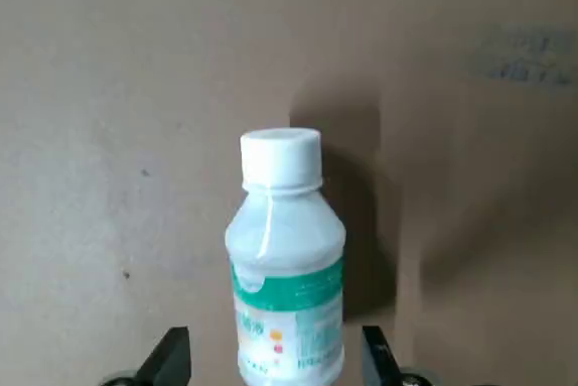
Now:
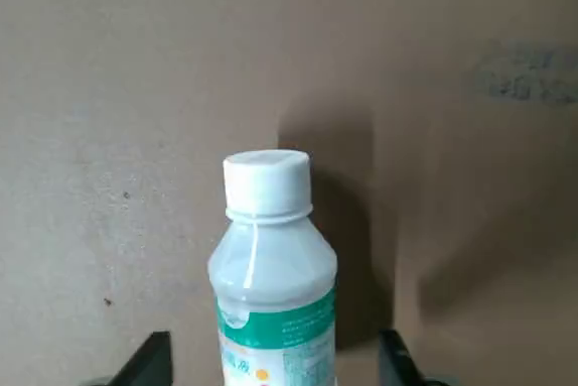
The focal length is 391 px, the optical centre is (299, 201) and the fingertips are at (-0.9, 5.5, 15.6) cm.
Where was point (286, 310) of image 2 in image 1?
[299, 275]
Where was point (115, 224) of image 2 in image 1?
[134, 200]
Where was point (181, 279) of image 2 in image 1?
[197, 253]
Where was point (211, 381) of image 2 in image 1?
[227, 347]
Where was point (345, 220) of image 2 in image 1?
[352, 195]
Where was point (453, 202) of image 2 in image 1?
[455, 177]
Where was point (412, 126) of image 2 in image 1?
[416, 106]
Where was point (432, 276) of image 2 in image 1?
[434, 247]
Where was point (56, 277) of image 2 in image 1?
[78, 253]
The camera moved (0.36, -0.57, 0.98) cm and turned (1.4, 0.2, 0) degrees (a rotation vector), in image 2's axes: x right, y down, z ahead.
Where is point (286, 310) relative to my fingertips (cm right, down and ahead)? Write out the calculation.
In image 1: (299, 275)
Lens distortion: small
Corrected for the turn = (299, 275) rotated by (-1.4, -0.2, 0) degrees = (298, 285)
Shift in y = 285 - 310 = -25 px
Pixels from centre = 285 - 201 = 84 px
Depth = (focal length * move down - pixels from centre * move ahead) / shift = (391 * (-0.57) - 84 * 0.98) / (-25) = (-222.87 - 82.32) / (-25) = -305.19 / (-25) = 12.2 cm
Right of the camera = (x - centre x) * depth / focal length = (286 - 299) * 12.2 / 391 = -0.4 cm
Down from the camera = (y - centre y) * depth / focal length = (310 - 201) * 12.2 / 391 = 3.4 cm
From the fingertips = (right, down, depth) - fingertips = (-0.4, 3.4, 12.2) - (-0.9, 5.5, 15.6) = (0.5, -2.1, -3.4) cm
Between the fingers? no
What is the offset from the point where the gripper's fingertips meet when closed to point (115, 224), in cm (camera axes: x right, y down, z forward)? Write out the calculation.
In image 1: (134, 200)
Lens distortion: small
Corrected for the turn = (134, 200) rotated by (-1.4, -0.2, 0) degrees = (132, 210)
Shift in x = 132 - 115 = 17 px
Pixels from centre = 132 - 299 = -167 px
Depth = (focal length * move right - pixels from centre * move ahead) / shift = (391 * 0.36 - (-167) * 0.98) / 17 = (140.76 - (-163.66)) / 17 = 304.42 / 17 = 17.9 cm
Right of the camera = (x - centre x) * depth / focal length = (115 - 299) * 17.9 / 391 = -8.4 cm
Down from the camera = (y - centre y) * depth / focal length = (224 - 201) * 17.9 / 391 = 1.1 cm
From the fingertips = (right, down, depth) - fingertips = (-8.4, 1.1, 17.9) - (-0.9, 5.5, 15.6) = (-7.5, -4.4, 2.3) cm
Between the fingers? no
